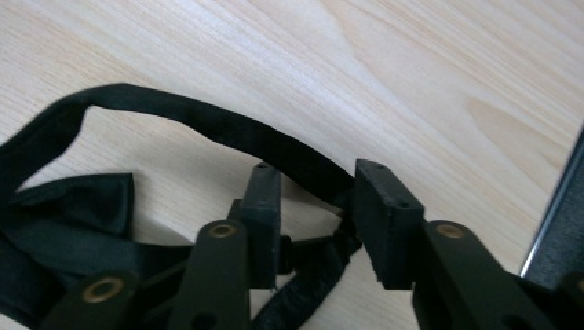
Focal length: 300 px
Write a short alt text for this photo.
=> A robot gripper reaches toward a dark fabric strap lying on a light wood-grain surface.
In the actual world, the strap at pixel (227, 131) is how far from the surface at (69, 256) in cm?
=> roughly 6.4 centimeters
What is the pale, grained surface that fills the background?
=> A wood-grain tabletop
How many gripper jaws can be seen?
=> Two
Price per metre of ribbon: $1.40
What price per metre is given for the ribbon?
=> $1.40
